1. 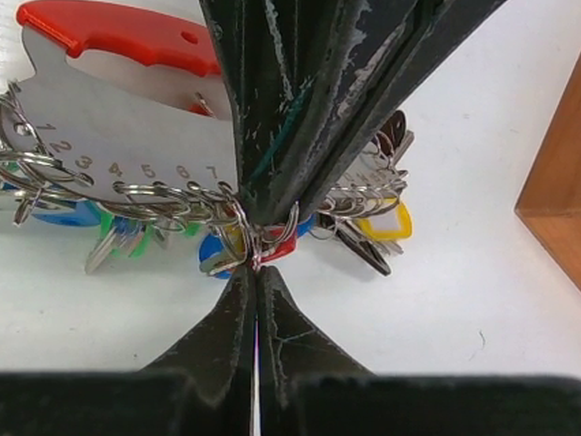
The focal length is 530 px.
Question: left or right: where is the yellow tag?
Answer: right

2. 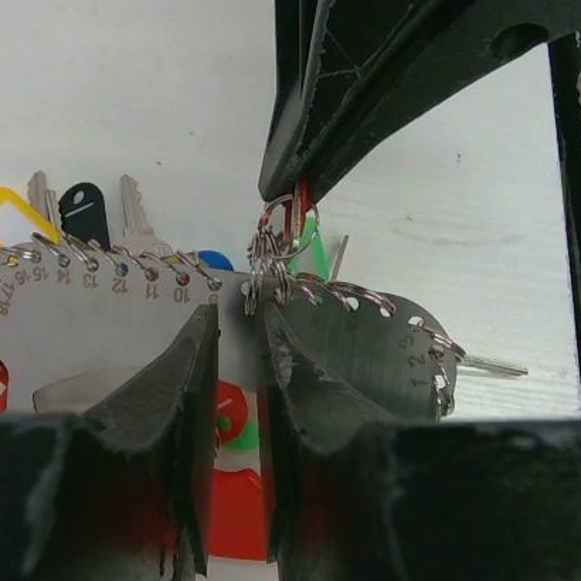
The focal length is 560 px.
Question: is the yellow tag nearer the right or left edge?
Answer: left

